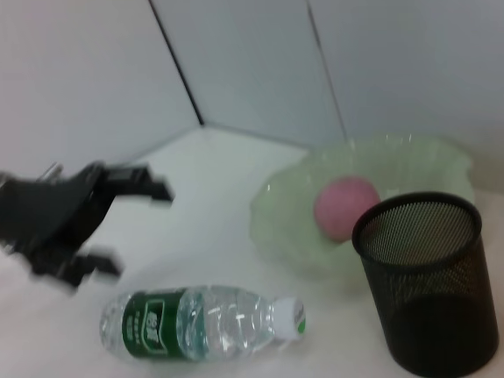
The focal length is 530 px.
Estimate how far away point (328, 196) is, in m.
0.519
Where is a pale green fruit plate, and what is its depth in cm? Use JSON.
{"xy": [281, 211], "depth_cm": 57.3}
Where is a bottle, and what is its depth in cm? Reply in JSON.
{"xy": [199, 322], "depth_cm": 43.2}
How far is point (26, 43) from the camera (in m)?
0.815
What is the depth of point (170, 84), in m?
0.956
